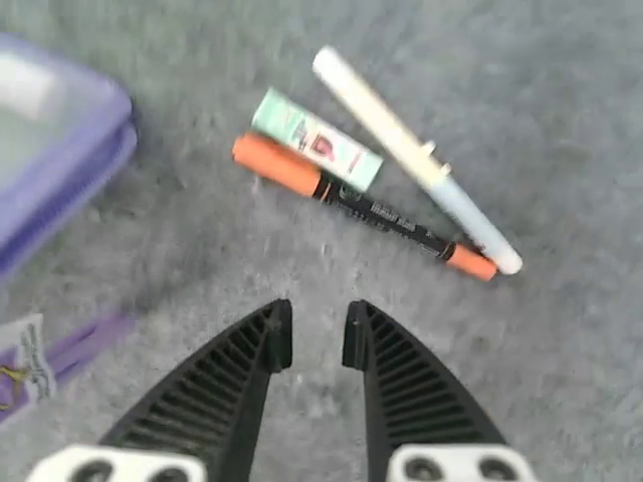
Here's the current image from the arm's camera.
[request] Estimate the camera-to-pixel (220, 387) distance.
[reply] Approx. 9.5 centimeters.
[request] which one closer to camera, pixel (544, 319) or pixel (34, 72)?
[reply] Pixel (34, 72).
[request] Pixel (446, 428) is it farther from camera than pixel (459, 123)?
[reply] Nope.
